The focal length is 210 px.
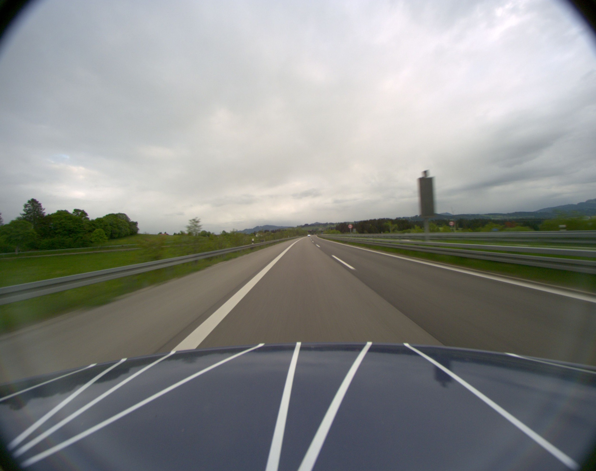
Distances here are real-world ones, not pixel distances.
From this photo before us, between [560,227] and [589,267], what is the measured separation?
82.7 ft

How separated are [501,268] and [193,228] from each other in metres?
24.9

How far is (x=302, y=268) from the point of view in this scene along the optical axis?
1055 cm

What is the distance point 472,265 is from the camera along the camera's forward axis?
818 cm

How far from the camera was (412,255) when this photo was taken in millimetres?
12568

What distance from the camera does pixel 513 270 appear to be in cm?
675

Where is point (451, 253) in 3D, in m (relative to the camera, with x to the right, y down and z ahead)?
(7.01, 0.71, 9.61)

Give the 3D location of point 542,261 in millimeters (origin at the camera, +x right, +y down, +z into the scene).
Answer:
(7011, 686, 6018)

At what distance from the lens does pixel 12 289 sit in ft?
229

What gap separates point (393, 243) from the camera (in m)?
17.7

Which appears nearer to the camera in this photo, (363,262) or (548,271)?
(548,271)

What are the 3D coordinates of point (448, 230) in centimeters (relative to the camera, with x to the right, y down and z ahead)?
(3161, -150, 4422)

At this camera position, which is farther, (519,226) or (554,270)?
(519,226)

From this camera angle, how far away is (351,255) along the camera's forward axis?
617 inches

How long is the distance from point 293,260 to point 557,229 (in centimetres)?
3062

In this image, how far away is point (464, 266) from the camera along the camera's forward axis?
8479 mm

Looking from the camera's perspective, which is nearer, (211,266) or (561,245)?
(561,245)

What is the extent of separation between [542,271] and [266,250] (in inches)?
824

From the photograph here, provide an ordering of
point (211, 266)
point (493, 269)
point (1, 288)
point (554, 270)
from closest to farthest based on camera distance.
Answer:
point (554, 270) < point (493, 269) < point (211, 266) < point (1, 288)

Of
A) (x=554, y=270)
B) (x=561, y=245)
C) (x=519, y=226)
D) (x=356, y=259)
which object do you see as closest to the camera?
(x=554, y=270)

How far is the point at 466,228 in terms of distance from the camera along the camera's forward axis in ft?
138

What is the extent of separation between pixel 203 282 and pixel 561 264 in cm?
1074

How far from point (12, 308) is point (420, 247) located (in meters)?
14.8
